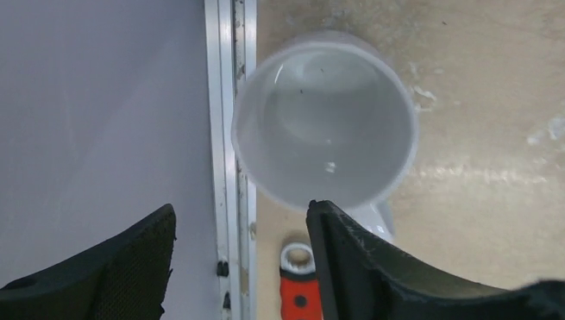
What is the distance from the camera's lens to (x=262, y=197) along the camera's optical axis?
0.980 ft

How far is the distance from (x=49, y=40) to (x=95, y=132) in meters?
0.05

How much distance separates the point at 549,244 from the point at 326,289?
245 mm

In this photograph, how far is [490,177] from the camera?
0.872ft

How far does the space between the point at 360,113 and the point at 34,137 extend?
7.60 inches

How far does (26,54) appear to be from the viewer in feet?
0.42

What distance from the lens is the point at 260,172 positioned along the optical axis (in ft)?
0.64

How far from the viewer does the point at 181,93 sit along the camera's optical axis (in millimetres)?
260

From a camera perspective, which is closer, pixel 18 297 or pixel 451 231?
pixel 18 297

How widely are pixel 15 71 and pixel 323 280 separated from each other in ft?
0.42

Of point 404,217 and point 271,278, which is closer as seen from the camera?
point 404,217

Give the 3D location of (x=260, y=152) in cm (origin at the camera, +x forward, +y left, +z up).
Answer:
(20.3, 1.3, 0.4)

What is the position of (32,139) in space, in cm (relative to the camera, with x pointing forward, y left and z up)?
(13.6, 9.5, 0.8)

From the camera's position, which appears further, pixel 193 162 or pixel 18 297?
pixel 193 162

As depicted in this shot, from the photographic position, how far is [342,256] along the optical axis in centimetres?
9.7

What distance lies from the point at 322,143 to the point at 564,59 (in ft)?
0.52

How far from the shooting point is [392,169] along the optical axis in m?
0.19

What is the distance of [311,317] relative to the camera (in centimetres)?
32.3

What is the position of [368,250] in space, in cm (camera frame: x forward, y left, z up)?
(9.3, -2.1, -2.2)

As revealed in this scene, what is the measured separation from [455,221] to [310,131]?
128 mm

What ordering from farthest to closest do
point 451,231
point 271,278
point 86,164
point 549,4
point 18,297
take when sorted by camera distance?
1. point 271,278
2. point 451,231
3. point 549,4
4. point 86,164
5. point 18,297

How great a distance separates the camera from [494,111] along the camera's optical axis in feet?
0.81

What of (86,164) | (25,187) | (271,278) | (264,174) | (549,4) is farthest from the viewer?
(271,278)
